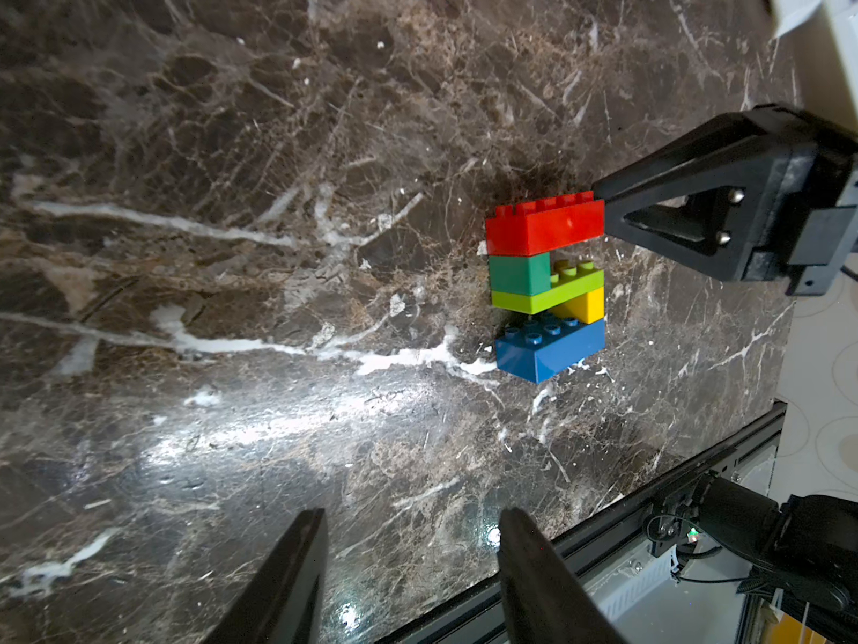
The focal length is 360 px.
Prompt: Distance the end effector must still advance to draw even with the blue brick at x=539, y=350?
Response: Approx. 11.2 cm

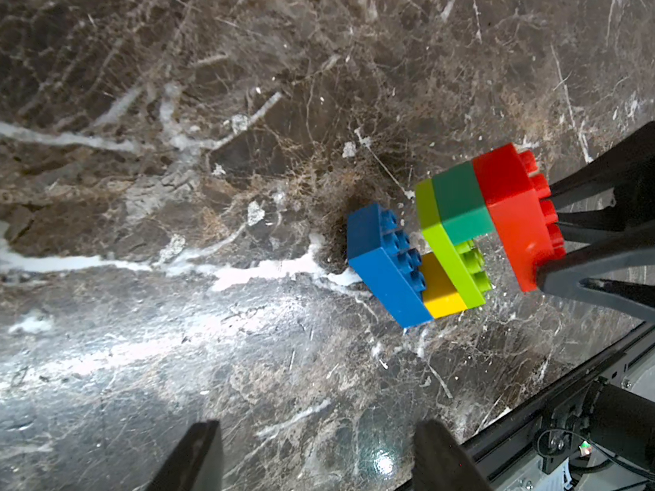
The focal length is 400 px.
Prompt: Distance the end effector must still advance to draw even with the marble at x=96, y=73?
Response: Approx. 8.8 cm

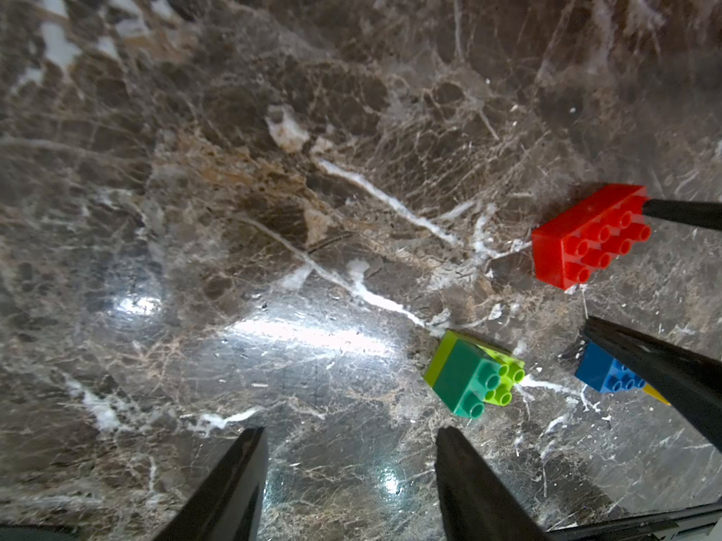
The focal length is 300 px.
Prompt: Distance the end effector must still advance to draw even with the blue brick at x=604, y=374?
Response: Approx. 9.9 cm

